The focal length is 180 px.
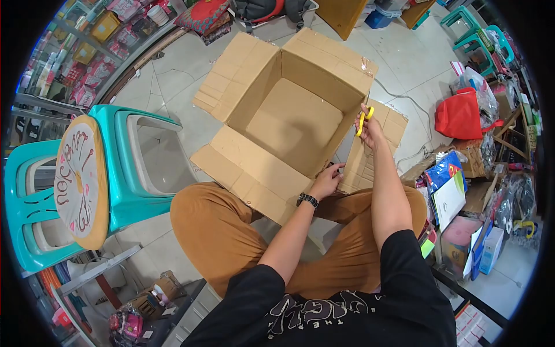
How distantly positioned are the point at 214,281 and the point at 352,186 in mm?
476

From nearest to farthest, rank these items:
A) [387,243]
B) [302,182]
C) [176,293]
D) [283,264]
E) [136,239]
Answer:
[387,243]
[283,264]
[302,182]
[176,293]
[136,239]

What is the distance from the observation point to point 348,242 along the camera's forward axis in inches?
15.81

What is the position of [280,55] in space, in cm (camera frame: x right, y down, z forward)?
(1.4, -44.2, 54.5)

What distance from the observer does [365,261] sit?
33.9 centimetres

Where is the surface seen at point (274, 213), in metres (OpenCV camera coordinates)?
(-0.006, 0.097, 0.455)

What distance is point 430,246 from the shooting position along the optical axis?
1.601ft

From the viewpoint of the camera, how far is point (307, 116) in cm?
72.5

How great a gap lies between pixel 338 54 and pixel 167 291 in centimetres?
135.6

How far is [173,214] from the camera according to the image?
0.290 m

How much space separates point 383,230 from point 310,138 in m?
0.527

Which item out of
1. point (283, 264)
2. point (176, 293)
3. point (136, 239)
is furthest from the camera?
point (136, 239)

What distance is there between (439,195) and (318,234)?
23.42 inches

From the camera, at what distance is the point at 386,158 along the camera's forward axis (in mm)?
375

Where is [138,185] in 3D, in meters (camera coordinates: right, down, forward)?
(-0.362, 0.024, 0.359)

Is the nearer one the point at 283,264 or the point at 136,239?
the point at 283,264

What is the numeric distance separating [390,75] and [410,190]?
77.9 cm

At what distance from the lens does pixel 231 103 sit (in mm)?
523

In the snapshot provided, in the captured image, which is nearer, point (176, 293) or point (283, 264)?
point (283, 264)

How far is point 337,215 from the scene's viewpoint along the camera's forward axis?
1.720 ft

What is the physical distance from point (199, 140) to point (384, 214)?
776mm

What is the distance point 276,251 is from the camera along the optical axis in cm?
32.8
